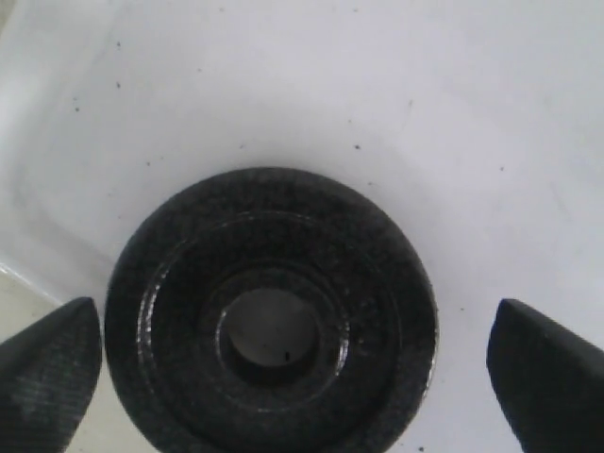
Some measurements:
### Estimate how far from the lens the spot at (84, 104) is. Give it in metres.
0.140

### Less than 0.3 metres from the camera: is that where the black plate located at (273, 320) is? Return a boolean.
true

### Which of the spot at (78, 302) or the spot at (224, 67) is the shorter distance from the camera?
spot at (78, 302)

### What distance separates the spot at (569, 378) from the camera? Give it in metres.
0.089

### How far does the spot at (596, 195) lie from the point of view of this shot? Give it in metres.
0.133

